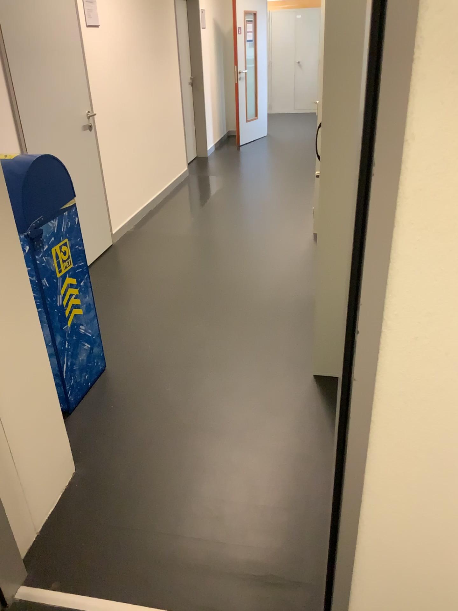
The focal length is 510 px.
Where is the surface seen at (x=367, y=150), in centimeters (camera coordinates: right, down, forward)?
(18, -20, 67)

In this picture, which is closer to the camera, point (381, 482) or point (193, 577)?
point (381, 482)

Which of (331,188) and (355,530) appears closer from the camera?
(355,530)

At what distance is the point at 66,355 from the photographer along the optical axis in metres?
2.22

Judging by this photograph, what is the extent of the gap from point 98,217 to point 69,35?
1.22 meters

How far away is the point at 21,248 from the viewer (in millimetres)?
1548

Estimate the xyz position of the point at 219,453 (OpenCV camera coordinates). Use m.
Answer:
(-0.03, 0.61, 2.01)

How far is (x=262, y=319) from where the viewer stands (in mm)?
2934

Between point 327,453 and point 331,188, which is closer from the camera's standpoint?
point 327,453

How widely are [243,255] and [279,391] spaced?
1.67 m

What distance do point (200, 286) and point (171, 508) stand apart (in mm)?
1810

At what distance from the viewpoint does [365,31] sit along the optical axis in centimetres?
82

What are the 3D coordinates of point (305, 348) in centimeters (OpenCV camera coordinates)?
(40, 26, 262)

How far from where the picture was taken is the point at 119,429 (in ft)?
7.08

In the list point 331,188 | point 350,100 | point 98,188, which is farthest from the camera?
point 98,188

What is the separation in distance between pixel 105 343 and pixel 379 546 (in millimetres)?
2037

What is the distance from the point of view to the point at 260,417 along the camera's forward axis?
86.1 inches

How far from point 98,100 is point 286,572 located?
140 inches

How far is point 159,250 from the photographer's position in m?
3.97

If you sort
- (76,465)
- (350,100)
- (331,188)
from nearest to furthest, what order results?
1. (350,100)
2. (76,465)
3. (331,188)

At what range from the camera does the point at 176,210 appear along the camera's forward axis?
4.90 metres

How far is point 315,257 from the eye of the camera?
261 centimetres

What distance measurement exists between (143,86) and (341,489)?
4443 mm
